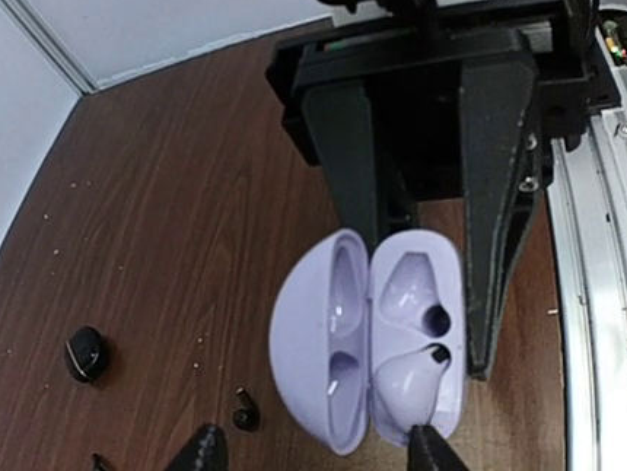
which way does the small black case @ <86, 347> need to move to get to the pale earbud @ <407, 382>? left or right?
right
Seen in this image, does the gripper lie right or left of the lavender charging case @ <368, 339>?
left
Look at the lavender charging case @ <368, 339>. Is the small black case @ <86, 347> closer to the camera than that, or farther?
farther
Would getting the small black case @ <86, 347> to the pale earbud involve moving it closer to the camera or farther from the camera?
closer
